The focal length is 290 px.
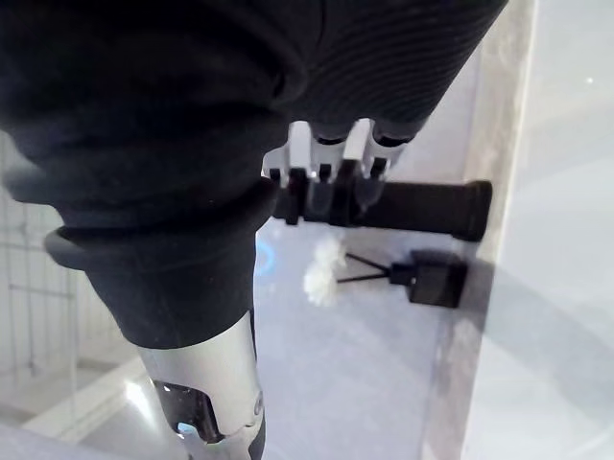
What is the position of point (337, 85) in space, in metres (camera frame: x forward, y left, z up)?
(0.062, -0.008, 0.033)

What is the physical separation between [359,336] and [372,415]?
95mm

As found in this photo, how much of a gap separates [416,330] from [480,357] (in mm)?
106

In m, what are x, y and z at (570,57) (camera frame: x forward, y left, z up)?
(0.174, -0.165, 0.112)

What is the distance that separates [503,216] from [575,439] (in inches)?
6.10

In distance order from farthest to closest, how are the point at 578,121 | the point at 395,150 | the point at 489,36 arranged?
the point at 489,36 → the point at 578,121 → the point at 395,150

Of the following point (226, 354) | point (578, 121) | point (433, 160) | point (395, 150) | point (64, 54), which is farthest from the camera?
point (433, 160)

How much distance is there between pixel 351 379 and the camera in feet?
1.12

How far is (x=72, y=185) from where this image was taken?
0.04 metres

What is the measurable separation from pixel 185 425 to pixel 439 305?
0.25m

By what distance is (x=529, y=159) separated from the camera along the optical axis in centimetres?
18.9

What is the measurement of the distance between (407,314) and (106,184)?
0.32 metres

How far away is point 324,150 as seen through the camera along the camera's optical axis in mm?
120

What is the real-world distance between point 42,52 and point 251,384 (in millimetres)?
82

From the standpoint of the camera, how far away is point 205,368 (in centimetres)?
7.1

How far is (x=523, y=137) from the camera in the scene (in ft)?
0.62

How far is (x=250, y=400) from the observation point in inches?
3.35

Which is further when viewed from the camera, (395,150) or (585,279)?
(585,279)

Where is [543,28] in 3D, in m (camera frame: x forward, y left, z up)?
(0.179, -0.152, 0.134)

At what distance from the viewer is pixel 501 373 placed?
0.20 meters

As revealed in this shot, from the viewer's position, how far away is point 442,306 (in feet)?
0.89

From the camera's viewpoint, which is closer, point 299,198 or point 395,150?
point 395,150

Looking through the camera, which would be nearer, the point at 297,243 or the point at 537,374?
the point at 537,374
